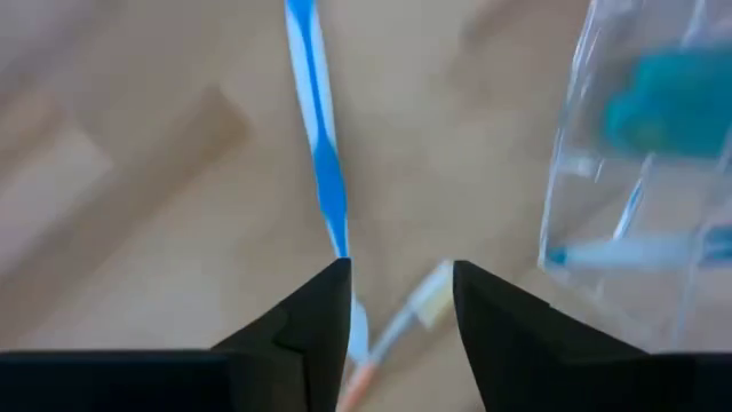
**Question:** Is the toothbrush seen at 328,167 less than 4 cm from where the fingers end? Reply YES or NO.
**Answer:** NO.

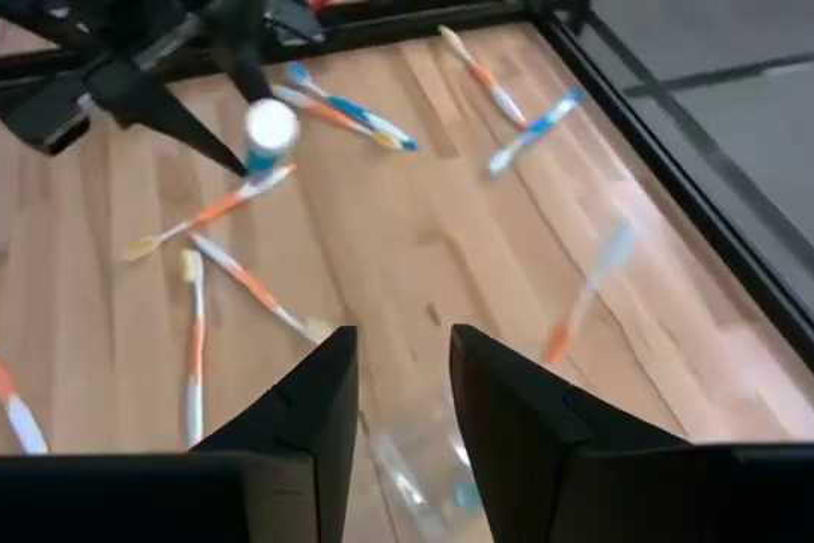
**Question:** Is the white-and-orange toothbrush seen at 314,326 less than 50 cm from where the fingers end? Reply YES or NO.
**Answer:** YES.

